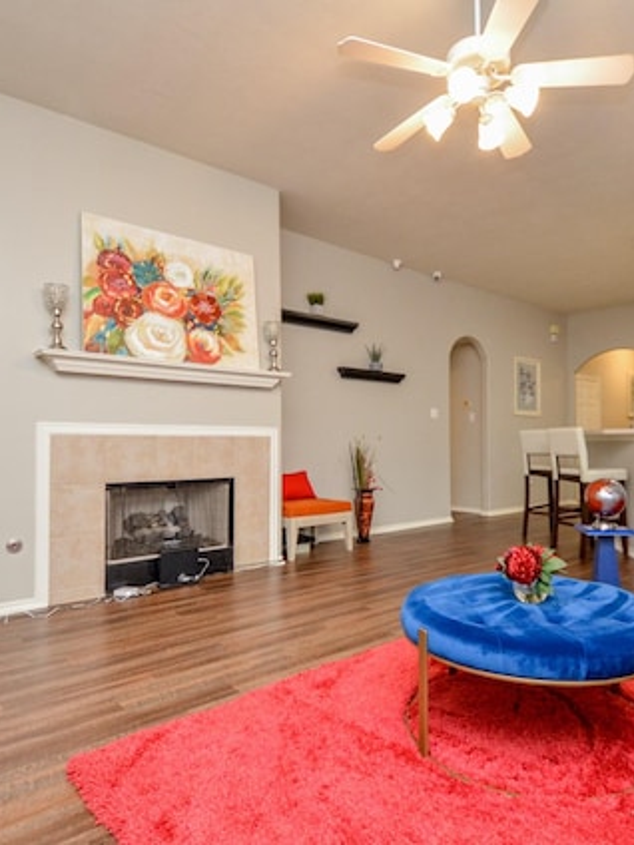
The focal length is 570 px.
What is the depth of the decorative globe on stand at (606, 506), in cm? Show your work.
Opposite edges: (605, 478), (605, 528)
Real size ≈ 26.5 cm
Size in pixels = 528 - 478 = 50 px
Distance = focal length × real size / size in pixels = 570 × 26.5 / 50 = 302.1 cm
